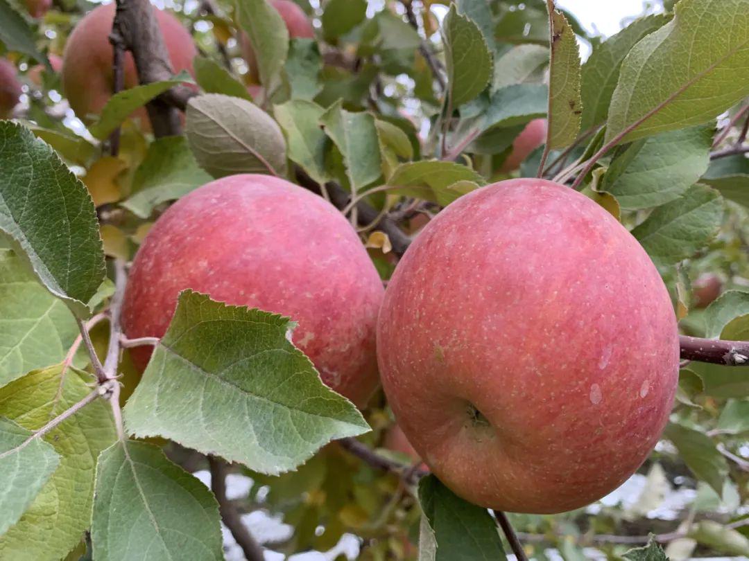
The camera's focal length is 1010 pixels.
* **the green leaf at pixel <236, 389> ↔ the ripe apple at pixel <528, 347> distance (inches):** 2.8
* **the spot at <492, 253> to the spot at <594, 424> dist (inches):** 1.9
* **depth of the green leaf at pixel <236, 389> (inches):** 9.8
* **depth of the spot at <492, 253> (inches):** 10.1
